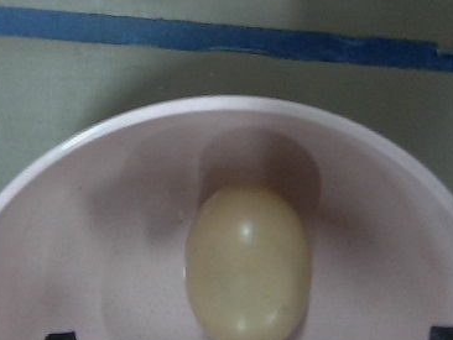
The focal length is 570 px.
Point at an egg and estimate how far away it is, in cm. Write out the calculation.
Location: (248, 249)
Endpoints: (186, 270), (311, 270)
Apparent size = 311 - 186 = 125 px
Physical size ≈ 4.1 cm
Distance = focal length × physical size / apparent size = 570 × 4.1 / 125 = 18.7 cm
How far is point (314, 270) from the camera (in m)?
0.208
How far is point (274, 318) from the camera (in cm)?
18.3
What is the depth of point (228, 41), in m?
0.198
